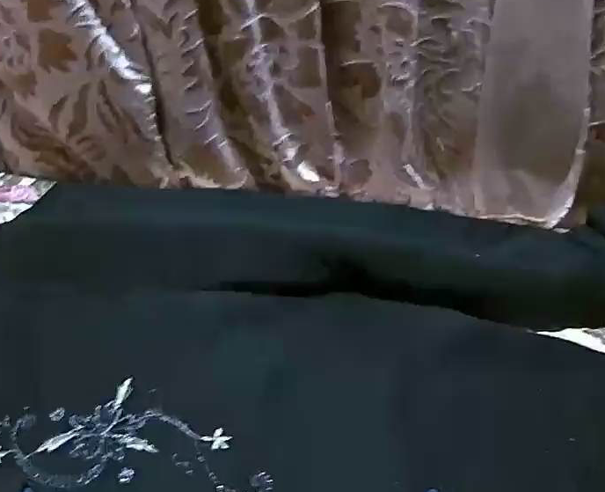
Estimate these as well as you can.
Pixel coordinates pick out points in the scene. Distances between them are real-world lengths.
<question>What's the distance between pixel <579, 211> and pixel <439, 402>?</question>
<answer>40.3 centimeters</answer>
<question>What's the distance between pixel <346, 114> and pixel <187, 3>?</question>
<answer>19.5 centimeters</answer>
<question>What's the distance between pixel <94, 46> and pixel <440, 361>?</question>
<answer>40.0 centimeters</answer>
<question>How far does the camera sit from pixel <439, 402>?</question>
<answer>30.0 centimeters</answer>
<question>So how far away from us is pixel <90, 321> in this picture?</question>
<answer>32.7 centimeters</answer>
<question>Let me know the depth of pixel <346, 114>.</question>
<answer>55.0 centimeters</answer>
